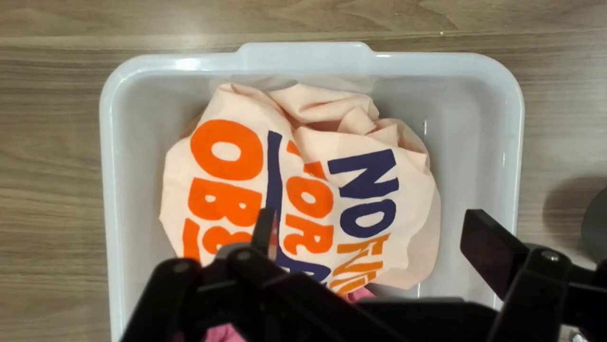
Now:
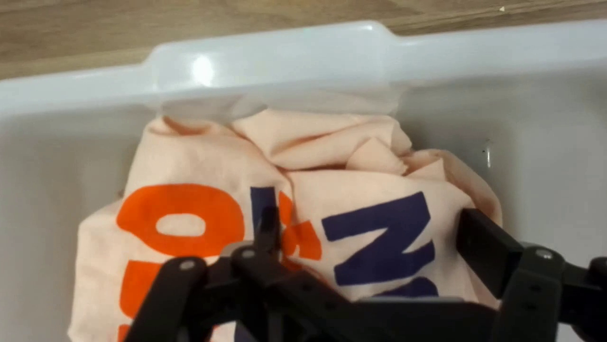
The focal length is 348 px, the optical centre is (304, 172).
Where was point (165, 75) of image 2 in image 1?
[249, 60]
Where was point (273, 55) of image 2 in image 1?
[310, 55]
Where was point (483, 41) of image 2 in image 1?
[414, 58]
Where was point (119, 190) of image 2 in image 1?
[178, 134]
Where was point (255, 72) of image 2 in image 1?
[299, 63]
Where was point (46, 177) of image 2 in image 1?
[146, 118]
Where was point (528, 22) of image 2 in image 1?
[456, 42]
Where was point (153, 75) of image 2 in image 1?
[242, 60]
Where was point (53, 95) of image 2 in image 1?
[183, 66]
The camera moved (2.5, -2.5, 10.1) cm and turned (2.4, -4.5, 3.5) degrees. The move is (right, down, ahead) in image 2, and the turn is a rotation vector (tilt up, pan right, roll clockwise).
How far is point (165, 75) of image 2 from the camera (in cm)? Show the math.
Match in image 1: (249, 60)
Lens distortion: small
Corrected for the turn = (249, 60) rotated by (-2.4, 4.5, -3.5) degrees = (271, 80)
Disparity in x = 271 − 165 = 106 px
Pixels from centre = 271 − 304 = -33 px
Depth = (focal length × move right − pixels from centre × move ahead) ÷ disparity = (348 × 2.5 − (-33) × 10.1) ÷ 106 = (870 − (-333.3)) ÷ 106 = 1203.3 ÷ 106 = 11.4 cm
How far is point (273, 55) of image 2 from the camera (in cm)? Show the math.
Match in image 1: (310, 55)
Lens distortion: small
Corrected for the turn = (310, 55) rotated by (-2.4, 4.5, -3.5) degrees = (330, 70)
Disparity in x = 330 − 273 = 57 px
Pixels from centre = 330 − 304 = 26 px
Depth = (focal length × move right − pixels from centre × move ahead) ÷ disparity = (348 × 2.5 − 26 × 10.1) ÷ 57 = (870 − 262.6) ÷ 57 = 607.4 ÷ 57 = 10.7 cm
